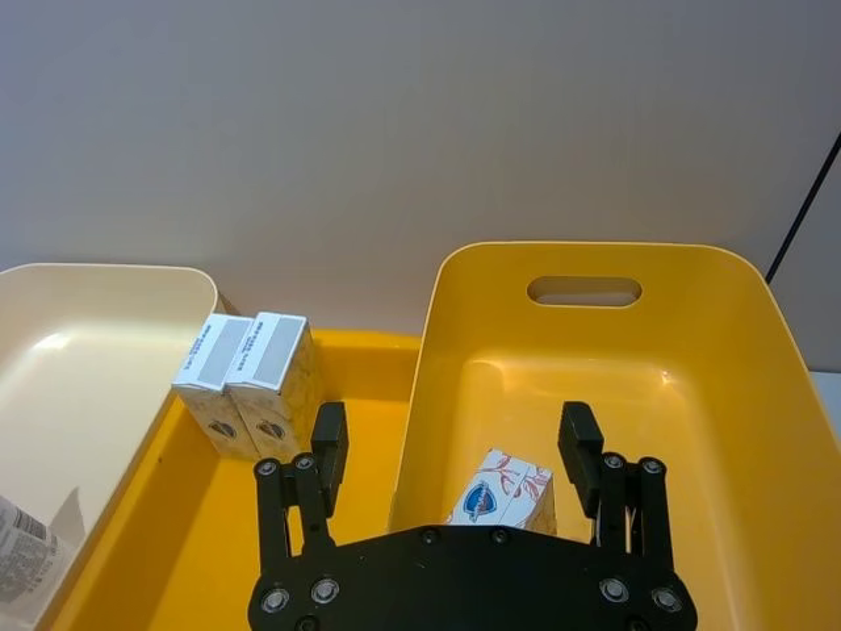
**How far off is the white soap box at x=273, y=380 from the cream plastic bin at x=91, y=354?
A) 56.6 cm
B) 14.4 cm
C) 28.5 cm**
C

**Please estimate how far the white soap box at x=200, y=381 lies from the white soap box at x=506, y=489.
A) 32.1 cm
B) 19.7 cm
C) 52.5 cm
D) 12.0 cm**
B

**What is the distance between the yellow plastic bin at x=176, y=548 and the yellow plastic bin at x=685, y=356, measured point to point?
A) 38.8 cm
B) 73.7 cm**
A

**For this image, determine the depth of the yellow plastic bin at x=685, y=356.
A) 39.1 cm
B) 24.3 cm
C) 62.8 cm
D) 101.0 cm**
A

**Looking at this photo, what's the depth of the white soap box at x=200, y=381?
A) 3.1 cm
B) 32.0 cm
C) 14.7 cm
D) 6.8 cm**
B

